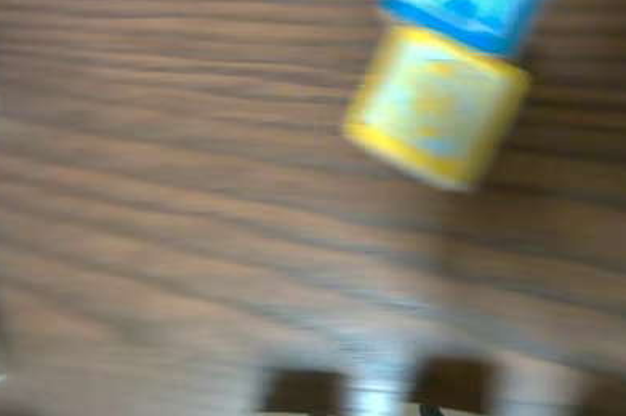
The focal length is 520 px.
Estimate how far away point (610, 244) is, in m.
0.146
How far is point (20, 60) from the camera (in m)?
0.182
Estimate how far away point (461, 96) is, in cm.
12.3
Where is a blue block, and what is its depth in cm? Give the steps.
Location: (481, 13)
Edges: (394, 19), (533, 19)
Apparent size = 533 - 394 = 139 px
Actual size ≈ 3.3 cm
Distance = focal length · actual size / apparent size = 520 · 3.3 / 139 = 12.3 cm
